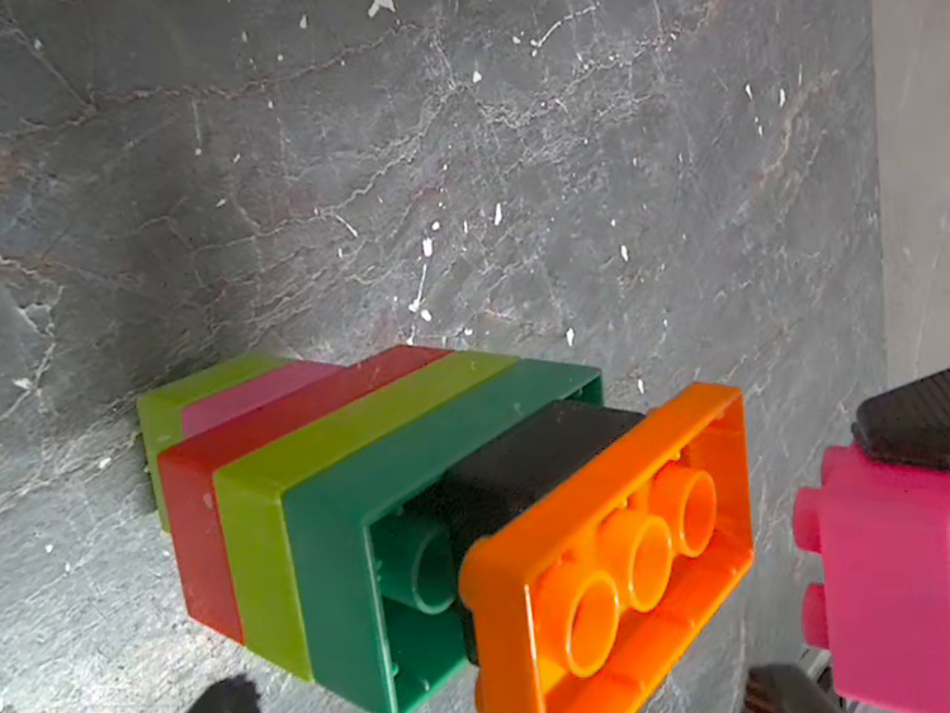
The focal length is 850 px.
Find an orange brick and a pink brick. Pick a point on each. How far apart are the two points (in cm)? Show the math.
Orange brick: at (623, 591), depth ≈ 11.8 cm
Pink brick: at (902, 586), depth ≈ 12.3 cm
Gap across the image ≈ 4.1 cm
Depth gap = 12.3 - 11.8 = 0.5 cm
Distance = √(gap across the image² + depth gap²) = √(4.1² + 0.5²) = 4.1 cm
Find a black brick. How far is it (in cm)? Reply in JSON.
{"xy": [530, 463], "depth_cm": 12.9}
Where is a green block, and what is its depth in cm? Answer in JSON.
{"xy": [344, 523], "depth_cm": 12.0}
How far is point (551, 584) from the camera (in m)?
0.107
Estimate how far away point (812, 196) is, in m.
0.547
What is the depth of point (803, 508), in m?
0.131
